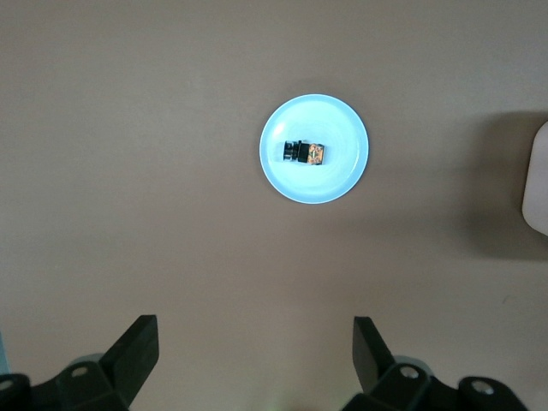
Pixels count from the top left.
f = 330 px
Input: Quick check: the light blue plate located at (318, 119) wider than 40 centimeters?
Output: No.
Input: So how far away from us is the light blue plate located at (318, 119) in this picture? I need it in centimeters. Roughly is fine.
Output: 57 centimeters.
